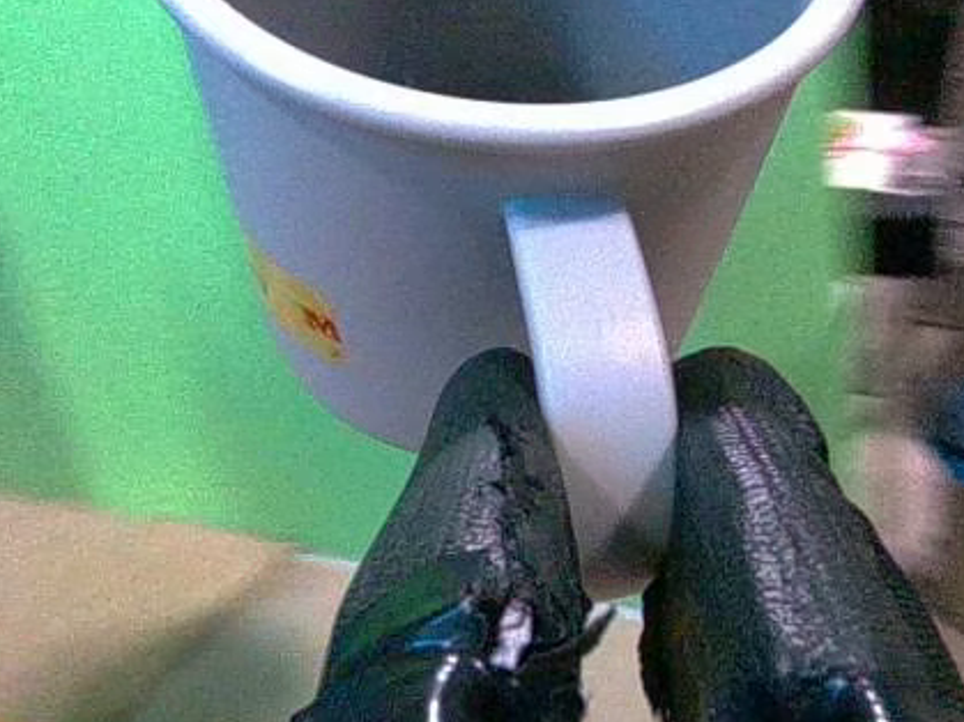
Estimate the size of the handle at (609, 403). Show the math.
Real size ≈ 3.5 cm
Edges: (569, 195), (644, 583)
Apparent size = √((644 − 569)² + (583 − 195)²) = 395 px
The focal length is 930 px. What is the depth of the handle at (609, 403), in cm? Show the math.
Distance from the camera = focal length × real size / apparent size = 930 × 3.5 / 395 = 8.2 cm
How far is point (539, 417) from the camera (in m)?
0.075
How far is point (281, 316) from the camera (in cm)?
13.4
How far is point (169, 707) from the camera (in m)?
0.367
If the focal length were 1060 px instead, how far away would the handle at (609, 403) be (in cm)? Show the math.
Distance from the camera = focal length × real size / apparent size = 1060 × 3.5 / 395 = 9.4 cm
